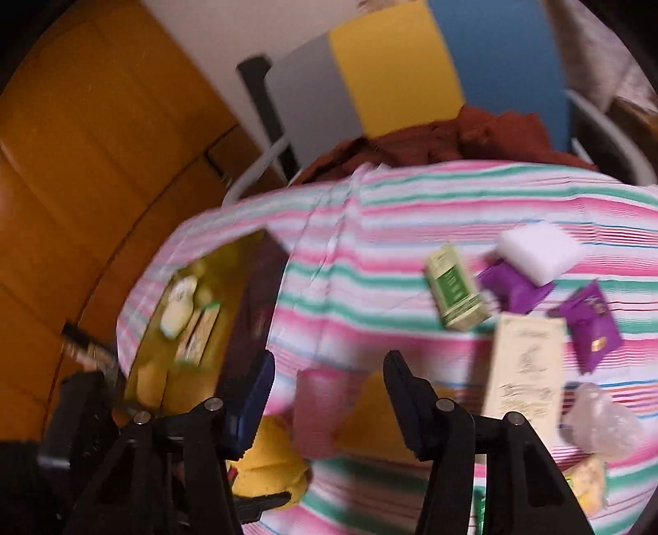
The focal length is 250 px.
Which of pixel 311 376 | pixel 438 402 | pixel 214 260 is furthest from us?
pixel 214 260

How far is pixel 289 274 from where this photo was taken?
32.9cm

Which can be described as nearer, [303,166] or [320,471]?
[320,471]

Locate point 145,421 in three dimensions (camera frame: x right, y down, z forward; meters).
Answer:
(-0.064, 0.047, 0.062)

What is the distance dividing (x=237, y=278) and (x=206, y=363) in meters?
0.147

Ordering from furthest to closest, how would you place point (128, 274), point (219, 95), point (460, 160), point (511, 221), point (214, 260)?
point (219, 95) → point (128, 274) → point (460, 160) → point (214, 260) → point (511, 221)

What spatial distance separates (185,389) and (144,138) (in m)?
1.224

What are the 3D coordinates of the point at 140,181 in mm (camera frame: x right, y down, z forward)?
(-877, -496, 866)

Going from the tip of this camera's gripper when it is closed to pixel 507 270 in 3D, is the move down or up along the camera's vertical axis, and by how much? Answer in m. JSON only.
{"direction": "up", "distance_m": 0.050}

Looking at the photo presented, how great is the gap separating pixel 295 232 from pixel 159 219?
0.989 m

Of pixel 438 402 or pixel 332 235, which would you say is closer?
pixel 438 402

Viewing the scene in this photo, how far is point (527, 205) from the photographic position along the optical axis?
0.212m

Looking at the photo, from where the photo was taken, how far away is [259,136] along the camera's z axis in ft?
4.469

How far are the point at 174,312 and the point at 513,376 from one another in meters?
0.465

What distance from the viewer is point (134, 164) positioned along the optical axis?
2.691 ft

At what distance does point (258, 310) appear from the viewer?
0.947 feet

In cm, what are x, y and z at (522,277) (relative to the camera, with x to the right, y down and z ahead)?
(15.1, -0.8, 15.4)

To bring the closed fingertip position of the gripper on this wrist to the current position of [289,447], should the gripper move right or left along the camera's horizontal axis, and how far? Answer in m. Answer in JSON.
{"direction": "left", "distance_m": 0.028}

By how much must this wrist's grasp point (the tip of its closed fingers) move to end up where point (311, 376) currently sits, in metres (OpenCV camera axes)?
(-0.012, 0.025, 0.038)

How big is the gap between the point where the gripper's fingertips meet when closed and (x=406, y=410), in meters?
0.058

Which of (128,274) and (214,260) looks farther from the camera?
(128,274)

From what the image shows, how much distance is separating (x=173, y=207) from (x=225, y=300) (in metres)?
0.982

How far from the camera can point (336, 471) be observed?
16.4 centimetres

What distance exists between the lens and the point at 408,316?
0.222 m

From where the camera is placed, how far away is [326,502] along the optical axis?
149mm

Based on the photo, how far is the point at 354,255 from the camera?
29.3cm

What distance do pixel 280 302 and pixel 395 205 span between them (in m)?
0.196
